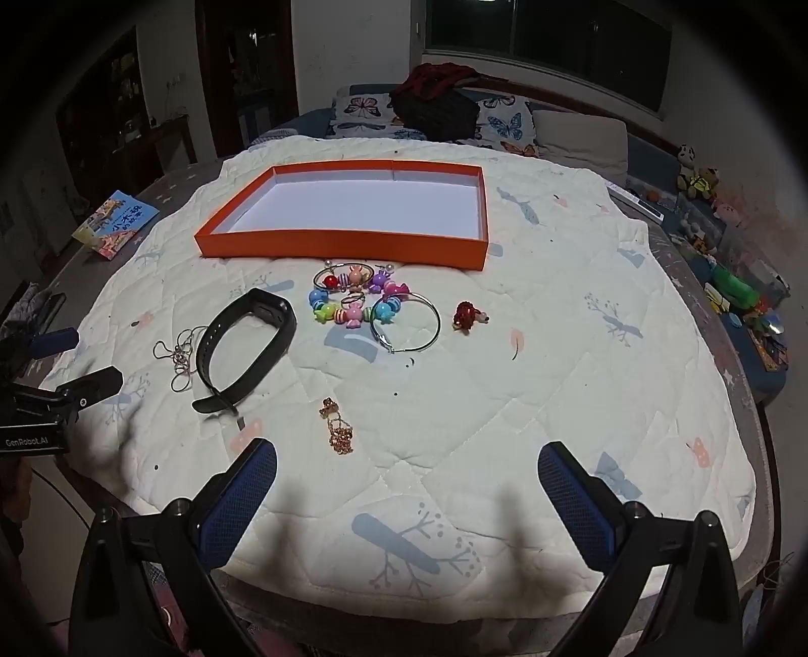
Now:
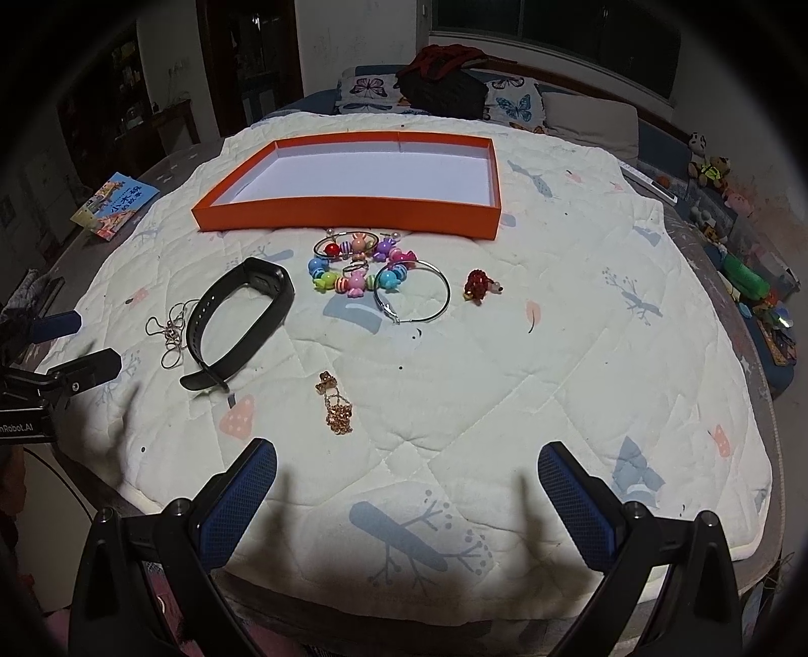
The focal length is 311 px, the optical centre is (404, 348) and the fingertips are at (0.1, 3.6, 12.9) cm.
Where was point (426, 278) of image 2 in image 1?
[418, 309]
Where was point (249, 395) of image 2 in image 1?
[257, 419]
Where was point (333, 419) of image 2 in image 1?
[335, 440]
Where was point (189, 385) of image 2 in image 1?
[201, 408]
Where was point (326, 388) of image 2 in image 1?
[329, 412]
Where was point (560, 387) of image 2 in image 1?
[541, 409]
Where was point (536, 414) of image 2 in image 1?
[519, 434]
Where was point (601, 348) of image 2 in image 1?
[581, 371]
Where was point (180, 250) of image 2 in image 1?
[183, 276]
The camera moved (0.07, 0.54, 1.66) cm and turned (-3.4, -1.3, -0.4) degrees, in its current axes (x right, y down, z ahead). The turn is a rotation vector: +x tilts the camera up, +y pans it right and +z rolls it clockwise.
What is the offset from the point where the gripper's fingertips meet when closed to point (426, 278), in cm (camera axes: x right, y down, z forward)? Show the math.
Match in image 1: (418, 309)
Lens distortion: too large to triangulate
Depth ~ 19.2 cm
Right of the camera = (x - centre x) * depth / focal length = (426 - 404) * 19.2 / 311 = 1.4 cm
Down from the camera = (y - centre y) * depth / focal length = (278 - 348) * 19.2 / 311 = -4.3 cm
From the fingertips = (right, down, depth) - fingertips = (1.4, -4.3, 19.2) - (0.1, 3.6, 12.9) = (1.3, -7.9, 6.3) cm
Is that point where the fingertips would close? no
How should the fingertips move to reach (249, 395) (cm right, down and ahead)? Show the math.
Match in image 1: (257, 419)
Lens distortion: large, but it mostly cancels out here
Corrected for the turn = (257, 419) rotated by (3.4, 1.3, 0.4) degrees = (267, 398)
Disparity in x = 267 - 249 = 18 px
Pixels from centre = 267 - 404 = -137 px
Depth = (focal length * move right - pixels from centre * move ahead) / disparity = (311 * 0.07 - (-137) * 1.66) / 18 = (21.77 - (-227.42)) / 18 = 249.19 / 18 = 13.8 cm
Right of the camera ~ -7.7 cm
Down from the camera ~ 2.3 cm
From the fingertips = (right, down, depth) - fingertips = (-7.7, 2.3, 13.8) - (0.1, 3.6, 12.9) = (-7.8, -1.3, 0.9) cm
Is that point where the fingertips would close? no
